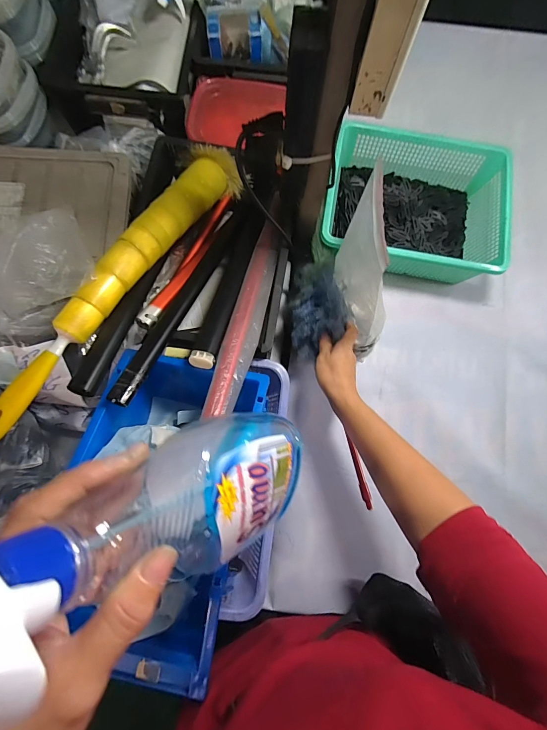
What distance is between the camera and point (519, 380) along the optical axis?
0.600m

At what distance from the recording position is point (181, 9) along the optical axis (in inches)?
23.44

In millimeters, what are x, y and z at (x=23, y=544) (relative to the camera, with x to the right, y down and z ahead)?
(-83, 59, 111)

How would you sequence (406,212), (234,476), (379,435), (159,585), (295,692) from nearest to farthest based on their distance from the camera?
(159,585) < (234,476) < (295,692) < (379,435) < (406,212)

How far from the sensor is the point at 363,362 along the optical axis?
59.7cm

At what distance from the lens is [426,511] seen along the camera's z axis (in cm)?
34.0

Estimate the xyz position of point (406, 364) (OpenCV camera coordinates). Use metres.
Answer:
(0.232, 0.000, 0.593)

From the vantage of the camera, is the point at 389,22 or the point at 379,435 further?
the point at 379,435

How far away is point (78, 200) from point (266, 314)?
1.150 feet

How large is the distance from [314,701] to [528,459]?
531mm

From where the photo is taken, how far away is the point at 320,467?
558mm

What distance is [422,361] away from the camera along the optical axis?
595 millimetres

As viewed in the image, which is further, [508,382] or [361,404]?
[508,382]

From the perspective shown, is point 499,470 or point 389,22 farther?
point 499,470

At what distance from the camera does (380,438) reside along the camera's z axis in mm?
394

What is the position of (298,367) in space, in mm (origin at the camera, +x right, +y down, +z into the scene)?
(43, 5, 577)

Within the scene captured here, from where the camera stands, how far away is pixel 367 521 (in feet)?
1.760

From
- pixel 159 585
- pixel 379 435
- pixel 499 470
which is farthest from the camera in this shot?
pixel 499 470

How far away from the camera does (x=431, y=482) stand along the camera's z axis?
13.76 inches

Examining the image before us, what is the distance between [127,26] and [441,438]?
3.049ft

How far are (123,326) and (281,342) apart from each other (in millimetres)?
260

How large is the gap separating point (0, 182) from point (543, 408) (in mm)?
964

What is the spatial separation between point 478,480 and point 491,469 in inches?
1.21
